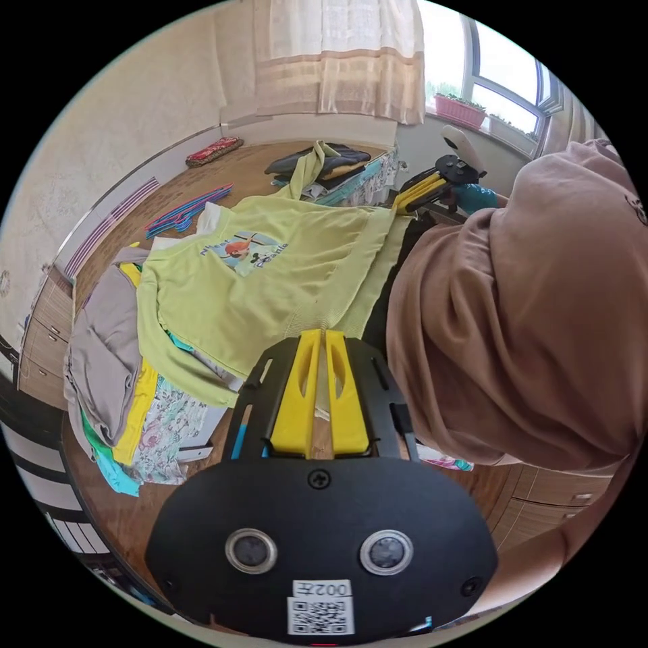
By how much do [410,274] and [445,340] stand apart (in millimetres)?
113

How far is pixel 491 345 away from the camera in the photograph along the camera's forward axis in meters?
0.12

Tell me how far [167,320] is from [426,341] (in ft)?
1.39

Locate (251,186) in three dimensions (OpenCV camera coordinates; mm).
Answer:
(-334, -623, 656)

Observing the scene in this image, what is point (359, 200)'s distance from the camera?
2.725 feet

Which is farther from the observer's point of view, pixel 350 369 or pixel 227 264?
pixel 227 264

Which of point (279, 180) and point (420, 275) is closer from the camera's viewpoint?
point (420, 275)

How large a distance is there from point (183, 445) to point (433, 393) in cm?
79.7

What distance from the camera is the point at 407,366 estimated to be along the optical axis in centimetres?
18.9

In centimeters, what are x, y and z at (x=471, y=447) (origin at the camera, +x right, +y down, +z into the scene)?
(14.7, 12.1, 13.9)

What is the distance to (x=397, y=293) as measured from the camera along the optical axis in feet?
0.74

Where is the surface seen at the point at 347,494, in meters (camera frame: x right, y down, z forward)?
(0.006, 0.046, 0.041)

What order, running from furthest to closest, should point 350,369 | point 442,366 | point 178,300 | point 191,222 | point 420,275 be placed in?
1. point 191,222
2. point 178,300
3. point 420,275
4. point 442,366
5. point 350,369

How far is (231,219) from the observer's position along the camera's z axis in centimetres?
47.1

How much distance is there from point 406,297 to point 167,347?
429 mm

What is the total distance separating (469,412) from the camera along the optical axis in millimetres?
136

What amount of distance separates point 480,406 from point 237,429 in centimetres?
18.3

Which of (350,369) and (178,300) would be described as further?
(178,300)

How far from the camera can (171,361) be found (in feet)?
1.03

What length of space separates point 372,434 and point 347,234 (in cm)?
38.6

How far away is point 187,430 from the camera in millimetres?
435

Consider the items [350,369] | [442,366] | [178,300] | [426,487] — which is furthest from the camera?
[178,300]

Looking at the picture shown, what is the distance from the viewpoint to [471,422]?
134 millimetres
